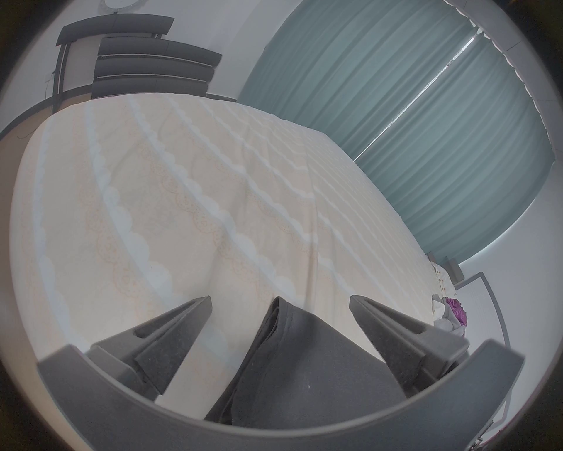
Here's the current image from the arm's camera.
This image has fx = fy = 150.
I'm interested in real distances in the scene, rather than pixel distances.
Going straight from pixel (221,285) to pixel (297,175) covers 9.7 inches.
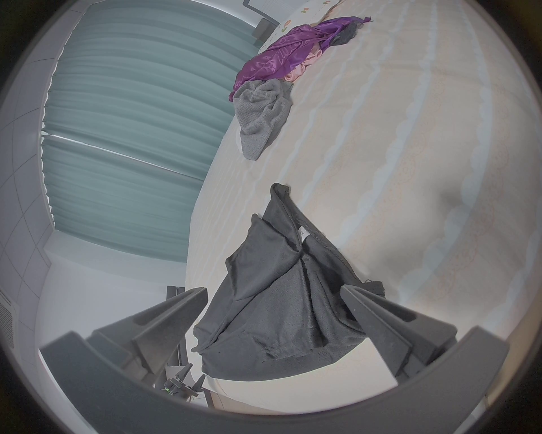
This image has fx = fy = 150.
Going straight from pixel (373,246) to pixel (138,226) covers 96.1 inches.
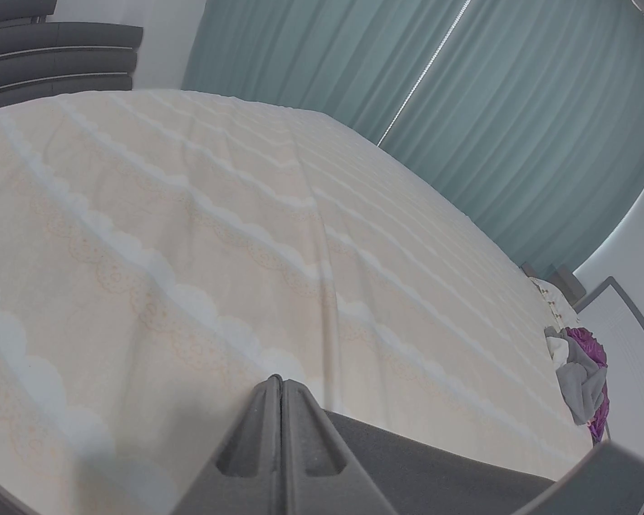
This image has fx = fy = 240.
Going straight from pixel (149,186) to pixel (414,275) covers 10.9 inches.
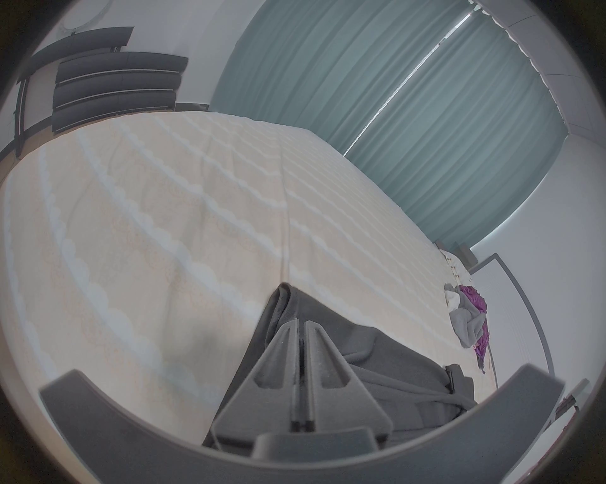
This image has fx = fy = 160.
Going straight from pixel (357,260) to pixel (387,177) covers 54.1 inches.
